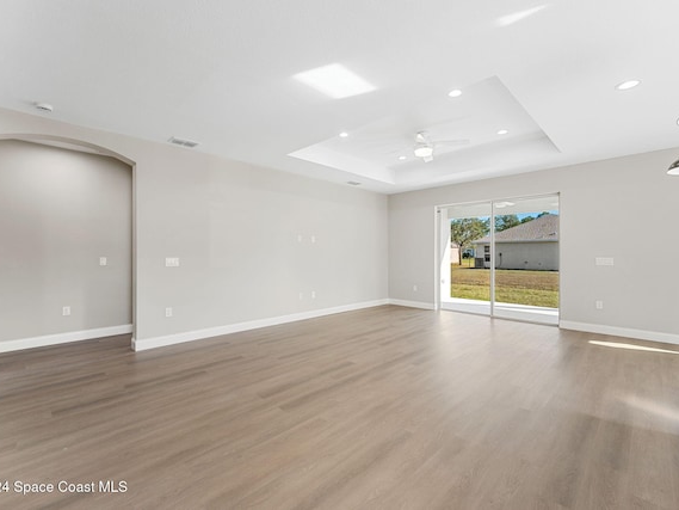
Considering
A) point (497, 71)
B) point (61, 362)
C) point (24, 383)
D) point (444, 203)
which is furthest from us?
point (444, 203)

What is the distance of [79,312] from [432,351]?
528cm

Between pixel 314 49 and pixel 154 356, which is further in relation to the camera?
pixel 154 356

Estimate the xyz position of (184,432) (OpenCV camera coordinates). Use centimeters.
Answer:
(-113, 130, 224)

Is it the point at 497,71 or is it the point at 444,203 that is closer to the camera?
the point at 497,71

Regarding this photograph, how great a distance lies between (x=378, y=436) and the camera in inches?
84.6

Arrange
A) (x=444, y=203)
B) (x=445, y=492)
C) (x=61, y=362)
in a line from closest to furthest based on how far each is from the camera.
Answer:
(x=445, y=492) < (x=61, y=362) < (x=444, y=203)

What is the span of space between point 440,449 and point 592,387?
2.00 metres

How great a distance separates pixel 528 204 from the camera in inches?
227

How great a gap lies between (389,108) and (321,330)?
141 inches

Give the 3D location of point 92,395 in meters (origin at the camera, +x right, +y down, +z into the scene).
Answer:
(-2.28, 1.30, 2.84)

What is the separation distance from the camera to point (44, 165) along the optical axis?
4378 mm

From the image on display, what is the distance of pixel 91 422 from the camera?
240 centimetres

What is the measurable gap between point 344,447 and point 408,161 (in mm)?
5520

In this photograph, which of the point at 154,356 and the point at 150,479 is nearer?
the point at 150,479

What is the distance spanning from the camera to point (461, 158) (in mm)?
5767

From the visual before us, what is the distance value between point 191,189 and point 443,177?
183 inches

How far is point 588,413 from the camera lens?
240 centimetres

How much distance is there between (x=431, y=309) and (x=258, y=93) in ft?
18.8

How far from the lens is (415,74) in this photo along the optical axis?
259 centimetres

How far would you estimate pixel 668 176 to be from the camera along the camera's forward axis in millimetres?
4232

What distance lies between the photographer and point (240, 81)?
275cm

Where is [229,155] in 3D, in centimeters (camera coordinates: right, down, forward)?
(-176, -160, 489)
